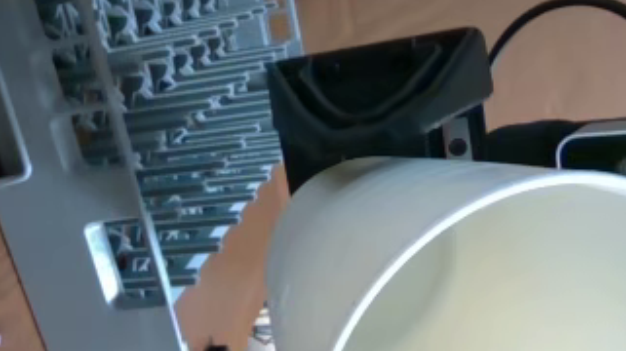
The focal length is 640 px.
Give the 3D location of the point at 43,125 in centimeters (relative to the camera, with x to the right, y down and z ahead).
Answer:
(-16.2, -3.0, 37.8)

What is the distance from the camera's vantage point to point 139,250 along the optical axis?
40.6cm

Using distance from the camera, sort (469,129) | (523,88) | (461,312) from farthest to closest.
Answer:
(523,88) > (469,129) > (461,312)

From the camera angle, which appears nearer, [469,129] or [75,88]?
[469,129]

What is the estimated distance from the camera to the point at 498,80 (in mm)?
878

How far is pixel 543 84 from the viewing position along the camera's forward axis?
87.1 centimetres

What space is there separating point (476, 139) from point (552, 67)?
72.0cm

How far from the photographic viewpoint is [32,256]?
16.14 inches

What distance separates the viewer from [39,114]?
0.375 m

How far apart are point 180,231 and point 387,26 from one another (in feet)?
1.545

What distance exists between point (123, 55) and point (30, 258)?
0.622 ft

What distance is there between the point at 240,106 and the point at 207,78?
44 millimetres

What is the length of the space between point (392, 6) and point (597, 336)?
2.541 feet

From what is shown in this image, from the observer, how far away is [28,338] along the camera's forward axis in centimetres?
42.0

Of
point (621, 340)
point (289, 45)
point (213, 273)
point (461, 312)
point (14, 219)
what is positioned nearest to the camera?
point (621, 340)

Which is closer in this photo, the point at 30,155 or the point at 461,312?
the point at 461,312

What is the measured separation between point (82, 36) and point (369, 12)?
1.892 ft

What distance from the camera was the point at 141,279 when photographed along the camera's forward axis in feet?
1.357

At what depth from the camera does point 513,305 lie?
15.3 cm

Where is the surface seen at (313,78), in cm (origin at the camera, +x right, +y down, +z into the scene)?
(0.0, -2.8, 18.4)

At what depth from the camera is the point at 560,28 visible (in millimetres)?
843

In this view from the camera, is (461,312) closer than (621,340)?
No

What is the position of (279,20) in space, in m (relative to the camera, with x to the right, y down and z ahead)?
(-0.045, -0.210, 0.860)
